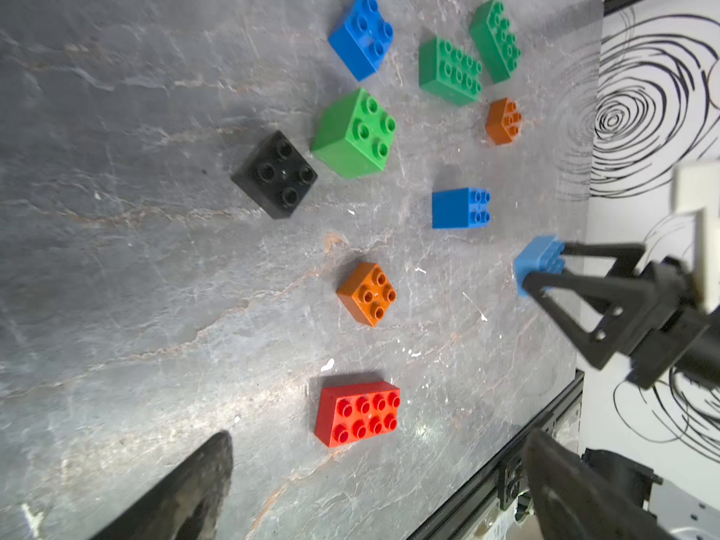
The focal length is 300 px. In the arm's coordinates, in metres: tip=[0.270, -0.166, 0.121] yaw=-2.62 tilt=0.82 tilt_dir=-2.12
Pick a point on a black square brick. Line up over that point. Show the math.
Black square brick: at (275, 176)
Spot straight below the gripper: (245, 349)
Gap right in the picture ≈ 0.010 m
Gap up in the picture ≈ 0.090 m
Picture right, in the arm's axes = (cos(yaw), sin(yaw)) = (cos(-2.62), sin(-2.62)) = (-0.867, -0.498)
Picture up, in the arm's axes = (-sin(yaw), cos(yaw)) = (0.498, -0.867)
Move = gap right * picture right + gap up * picture up = 0.010 * (-0.867, -0.498) + 0.090 * (0.498, -0.867) = (0.036, -0.083) m
New position = tip + move = (0.270, -0.166) + (0.036, -0.083) = (0.306, -0.249) m
Distance to move = sqrt(0.036^2 + (-0.083)^2) = 0.090 m
Lined up to begin with (within 0.02 m)? 0.090 >= 0.02, so no
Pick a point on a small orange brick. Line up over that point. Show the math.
Small orange brick: at (503, 119)
Spot straight below the gripper: (245, 349)
Gap right in the picture ≈ 0.272 m
Gap up in the picture ≈ 0.177 m
Picture right, in the arm's axes = (cos(yaw), sin(yaw)) = (cos(-2.62), sin(-2.62)) = (-0.867, -0.498)
Picture up, in the arm's axes = (-sin(yaw), cos(yaw)) = (0.498, -0.867)
Move = gap right * picture right + gap up * picture up = 0.272 * (-0.867, -0.498) + 0.177 * (0.498, -0.867) = (-0.148, -0.289) m
New position = tip + move = (0.270, -0.166) + (-0.148, -0.289) = (0.122, -0.455) m
Distance to move = sqrt((-0.148)^2 + (-0.289)^2) = 0.325 m
Lined up to begin with (within 0.02 m)? 0.325 >= 0.02, so no
